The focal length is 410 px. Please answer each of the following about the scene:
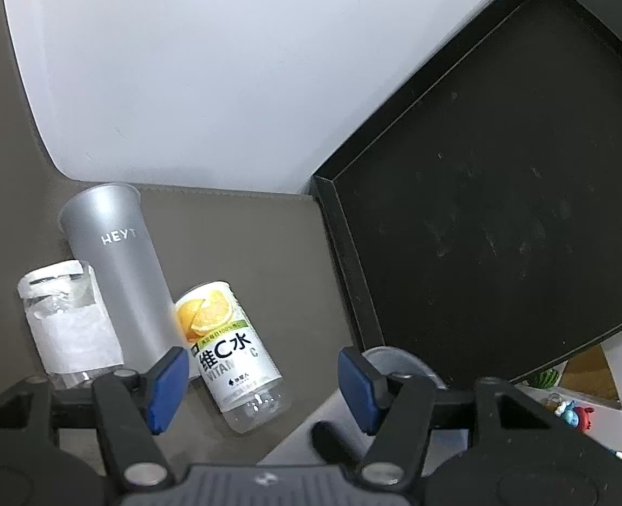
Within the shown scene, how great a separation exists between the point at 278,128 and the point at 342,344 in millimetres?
257

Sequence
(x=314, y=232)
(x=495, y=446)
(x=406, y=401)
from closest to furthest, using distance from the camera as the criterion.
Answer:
(x=495, y=446) → (x=406, y=401) → (x=314, y=232)

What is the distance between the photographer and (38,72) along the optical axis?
301mm

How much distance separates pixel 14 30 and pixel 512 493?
436 mm

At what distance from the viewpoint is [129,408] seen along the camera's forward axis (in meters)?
0.076

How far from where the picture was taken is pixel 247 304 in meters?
0.407

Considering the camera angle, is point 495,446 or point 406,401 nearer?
point 495,446

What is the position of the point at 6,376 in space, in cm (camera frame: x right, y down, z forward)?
(-21.1, 8.7, 21.5)

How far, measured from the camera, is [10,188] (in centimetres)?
25.1

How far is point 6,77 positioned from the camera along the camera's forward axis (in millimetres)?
225

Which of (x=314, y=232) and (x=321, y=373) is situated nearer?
(x=321, y=373)

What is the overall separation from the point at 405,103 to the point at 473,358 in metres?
0.302

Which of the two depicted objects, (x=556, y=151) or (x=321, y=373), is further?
(x=321, y=373)

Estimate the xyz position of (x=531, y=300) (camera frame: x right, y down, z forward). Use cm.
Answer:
(20.2, 4.2, 32.9)

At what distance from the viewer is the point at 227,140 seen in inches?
18.02

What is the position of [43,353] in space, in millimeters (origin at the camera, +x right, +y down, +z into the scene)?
(-198, 76, 248)

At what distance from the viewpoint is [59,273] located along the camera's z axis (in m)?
0.255

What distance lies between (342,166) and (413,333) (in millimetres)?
243

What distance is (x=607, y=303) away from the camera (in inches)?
10.59

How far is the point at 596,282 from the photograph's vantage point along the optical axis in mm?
281

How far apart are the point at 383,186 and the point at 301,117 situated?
0.427 ft

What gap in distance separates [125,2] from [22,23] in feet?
0.331

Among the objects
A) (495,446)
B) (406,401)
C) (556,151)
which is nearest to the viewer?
(495,446)
